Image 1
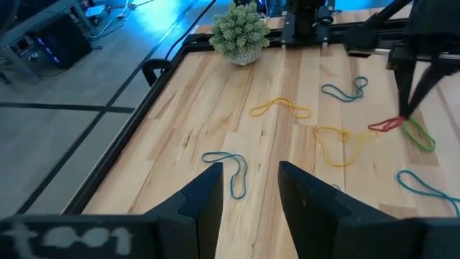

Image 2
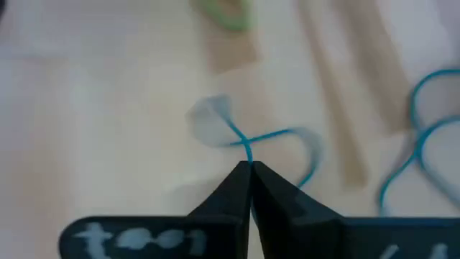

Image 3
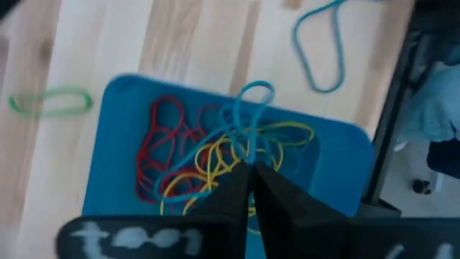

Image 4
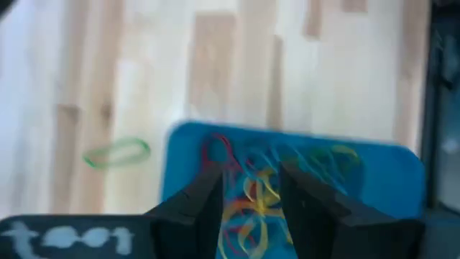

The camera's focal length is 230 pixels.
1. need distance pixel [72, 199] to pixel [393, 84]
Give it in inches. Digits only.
15
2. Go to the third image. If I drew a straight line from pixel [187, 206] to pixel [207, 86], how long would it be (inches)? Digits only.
5
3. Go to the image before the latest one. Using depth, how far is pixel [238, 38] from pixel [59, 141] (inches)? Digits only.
8
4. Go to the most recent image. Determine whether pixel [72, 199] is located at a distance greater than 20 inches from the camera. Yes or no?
no
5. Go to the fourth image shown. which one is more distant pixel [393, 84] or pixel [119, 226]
pixel [393, 84]
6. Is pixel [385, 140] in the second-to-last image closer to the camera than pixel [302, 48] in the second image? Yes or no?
no
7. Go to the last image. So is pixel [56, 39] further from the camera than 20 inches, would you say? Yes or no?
no
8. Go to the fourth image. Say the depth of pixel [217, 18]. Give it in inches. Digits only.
10
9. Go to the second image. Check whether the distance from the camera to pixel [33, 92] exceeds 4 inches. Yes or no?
yes
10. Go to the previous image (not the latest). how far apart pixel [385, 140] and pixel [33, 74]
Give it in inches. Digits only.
14
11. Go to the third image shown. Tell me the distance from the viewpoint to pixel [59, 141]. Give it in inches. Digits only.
9
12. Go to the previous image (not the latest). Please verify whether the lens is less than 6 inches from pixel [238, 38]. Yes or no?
no
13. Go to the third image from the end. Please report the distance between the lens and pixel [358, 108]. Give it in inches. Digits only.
6
